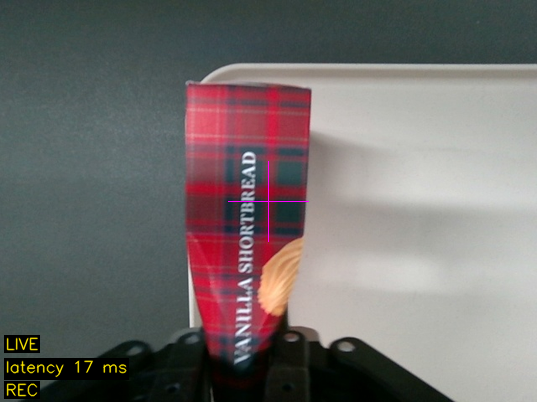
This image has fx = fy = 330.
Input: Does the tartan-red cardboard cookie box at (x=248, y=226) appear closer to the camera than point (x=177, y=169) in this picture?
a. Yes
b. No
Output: a
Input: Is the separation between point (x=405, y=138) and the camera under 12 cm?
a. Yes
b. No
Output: b
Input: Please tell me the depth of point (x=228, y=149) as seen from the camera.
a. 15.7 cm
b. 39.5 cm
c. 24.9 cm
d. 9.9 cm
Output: d
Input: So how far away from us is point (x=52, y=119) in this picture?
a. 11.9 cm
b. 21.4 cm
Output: b
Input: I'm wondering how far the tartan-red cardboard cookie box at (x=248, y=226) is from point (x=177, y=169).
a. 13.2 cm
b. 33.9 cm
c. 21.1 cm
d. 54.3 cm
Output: a
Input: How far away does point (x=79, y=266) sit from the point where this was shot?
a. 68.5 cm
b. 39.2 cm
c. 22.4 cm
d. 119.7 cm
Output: c
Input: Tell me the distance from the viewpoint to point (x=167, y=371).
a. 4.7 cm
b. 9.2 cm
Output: b
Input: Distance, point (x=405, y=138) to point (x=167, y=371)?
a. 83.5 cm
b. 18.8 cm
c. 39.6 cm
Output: b
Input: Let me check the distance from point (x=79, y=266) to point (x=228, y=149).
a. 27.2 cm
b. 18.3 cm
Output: b
